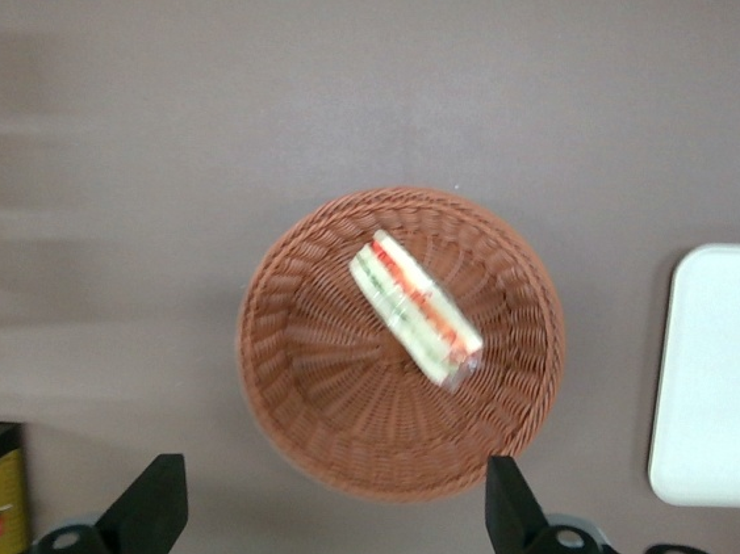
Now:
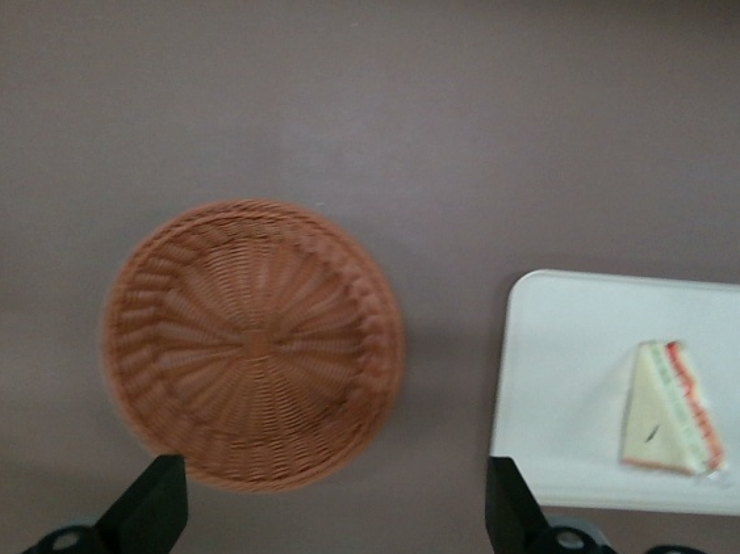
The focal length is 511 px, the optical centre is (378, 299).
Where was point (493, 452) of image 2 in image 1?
[655, 449]
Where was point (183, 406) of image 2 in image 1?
[319, 413]
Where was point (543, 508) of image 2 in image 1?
[712, 509]
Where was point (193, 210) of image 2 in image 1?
[331, 204]
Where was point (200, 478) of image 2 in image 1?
[346, 489]
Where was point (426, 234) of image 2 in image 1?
[576, 212]
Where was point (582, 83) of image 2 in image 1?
out of view
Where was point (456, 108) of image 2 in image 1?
[609, 66]
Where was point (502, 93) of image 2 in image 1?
[663, 44]
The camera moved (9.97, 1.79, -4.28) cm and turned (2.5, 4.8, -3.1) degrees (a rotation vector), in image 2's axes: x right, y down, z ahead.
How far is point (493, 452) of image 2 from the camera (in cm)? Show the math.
Same point in image 1: (655, 449)
Lens distortion: small
With the camera's turn undone = (655, 449) rotated by (-2.5, -4.8, 3.1) degrees = (597, 480)
Disparity in x = 597 - 493 = 104 px
Pixels from centre = 597 - 378 = 219 px
Depth = (focal length × move right - pixels from centre × move ahead) / disparity = (511 × 9.97 - 219 × (-4.28)) / 104 = (5094.67 - (-937.32)) / 104 = 6031.99 / 104 = 58.0 cm
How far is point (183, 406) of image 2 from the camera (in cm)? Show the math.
Same point in image 1: (319, 413)
Lens distortion: small
With the camera's turn undone = (319, 413) rotated by (-2.5, -4.8, 3.1) degrees = (267, 434)
Disparity in x = 267 - 183 = 84 px
Pixels from centre = 267 - 378 = -111 px
Depth = (focal length × move right - pixels from centre × move ahead) / disparity = (511 × 9.97 - (-111) × (-4.28)) / 84 = (5094.67 - 475.08) / 84 = 4619.59 / 84 = 55.0 cm
